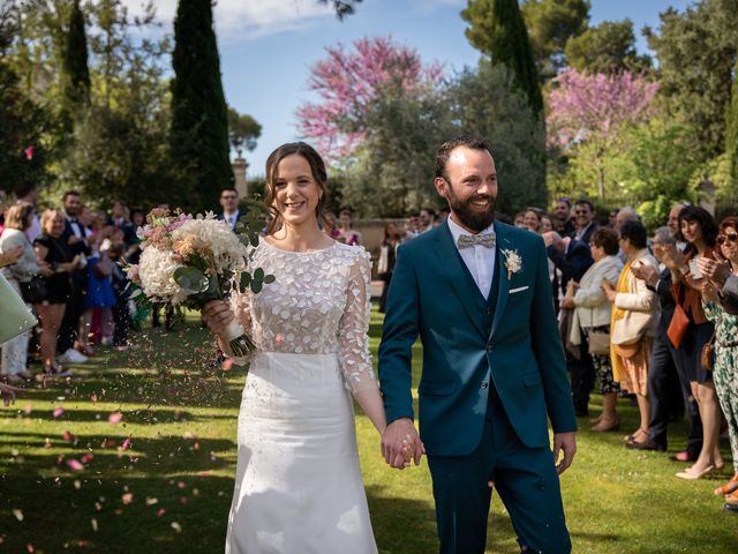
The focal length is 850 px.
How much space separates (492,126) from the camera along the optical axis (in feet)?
99.9

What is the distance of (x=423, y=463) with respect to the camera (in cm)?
710

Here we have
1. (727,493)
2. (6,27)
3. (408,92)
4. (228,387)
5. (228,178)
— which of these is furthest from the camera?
(408,92)

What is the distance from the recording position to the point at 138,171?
2405cm

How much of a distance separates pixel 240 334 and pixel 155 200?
2151 centimetres

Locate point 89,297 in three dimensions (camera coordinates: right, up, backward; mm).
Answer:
(-3870, -279, -11773)

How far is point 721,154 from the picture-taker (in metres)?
39.2

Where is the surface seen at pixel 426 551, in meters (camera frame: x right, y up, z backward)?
(0.34, -1.63, -5.08)

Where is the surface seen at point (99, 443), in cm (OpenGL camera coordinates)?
(-240, -149, -758)

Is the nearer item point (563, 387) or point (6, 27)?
point (563, 387)

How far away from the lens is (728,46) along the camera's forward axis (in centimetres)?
3847

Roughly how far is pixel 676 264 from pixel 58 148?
712 inches

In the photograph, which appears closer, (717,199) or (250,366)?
(250,366)

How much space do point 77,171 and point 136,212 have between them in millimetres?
8718

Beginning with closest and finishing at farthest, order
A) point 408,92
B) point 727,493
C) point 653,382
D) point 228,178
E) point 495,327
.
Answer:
point 495,327 < point 727,493 < point 653,382 < point 228,178 < point 408,92

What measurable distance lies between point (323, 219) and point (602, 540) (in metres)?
2.73

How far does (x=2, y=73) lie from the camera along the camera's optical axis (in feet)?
54.1

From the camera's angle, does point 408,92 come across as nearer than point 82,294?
No

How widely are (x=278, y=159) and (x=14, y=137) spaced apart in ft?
51.8

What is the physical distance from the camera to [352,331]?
3740 millimetres

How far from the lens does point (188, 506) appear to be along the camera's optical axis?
593 cm

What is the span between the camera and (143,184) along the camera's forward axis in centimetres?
2420

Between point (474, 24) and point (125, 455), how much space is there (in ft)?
164
